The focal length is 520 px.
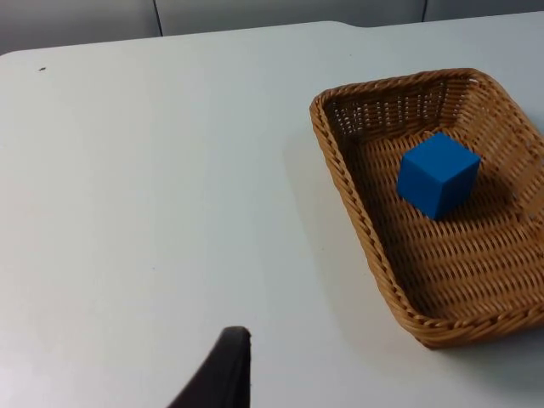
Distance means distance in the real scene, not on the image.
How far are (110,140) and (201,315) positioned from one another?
271 mm

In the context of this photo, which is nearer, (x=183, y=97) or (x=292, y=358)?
(x=292, y=358)

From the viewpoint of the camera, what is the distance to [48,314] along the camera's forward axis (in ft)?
1.52

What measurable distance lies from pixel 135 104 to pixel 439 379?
0.48 meters

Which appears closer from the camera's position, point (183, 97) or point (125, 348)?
point (125, 348)

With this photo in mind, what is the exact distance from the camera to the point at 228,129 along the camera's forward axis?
24.41 inches

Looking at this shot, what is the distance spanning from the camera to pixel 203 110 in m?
0.65

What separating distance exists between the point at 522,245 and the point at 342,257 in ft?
0.53

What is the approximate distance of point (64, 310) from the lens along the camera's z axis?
464 mm

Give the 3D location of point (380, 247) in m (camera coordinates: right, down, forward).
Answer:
(0.083, 0.027, 0.411)

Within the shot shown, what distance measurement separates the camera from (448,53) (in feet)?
2.30

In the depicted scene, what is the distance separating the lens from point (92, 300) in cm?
47.0

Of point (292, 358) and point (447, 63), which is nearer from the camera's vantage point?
point (292, 358)

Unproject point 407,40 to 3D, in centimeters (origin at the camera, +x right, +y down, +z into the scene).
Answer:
(18.4, -24.0, 72.8)

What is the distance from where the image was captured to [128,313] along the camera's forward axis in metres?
0.46

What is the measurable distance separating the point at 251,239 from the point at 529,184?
0.875ft

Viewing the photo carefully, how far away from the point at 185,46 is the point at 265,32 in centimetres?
11.7

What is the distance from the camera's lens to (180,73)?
0.70m

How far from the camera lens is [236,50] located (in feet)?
2.40

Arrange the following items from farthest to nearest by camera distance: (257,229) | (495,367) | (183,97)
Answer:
1. (183,97)
2. (257,229)
3. (495,367)

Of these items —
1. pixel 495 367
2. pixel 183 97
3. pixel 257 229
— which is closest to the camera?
pixel 495 367

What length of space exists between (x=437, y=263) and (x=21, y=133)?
49.9 cm

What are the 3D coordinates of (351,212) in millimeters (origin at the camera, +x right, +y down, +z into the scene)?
(65, -1, 445)
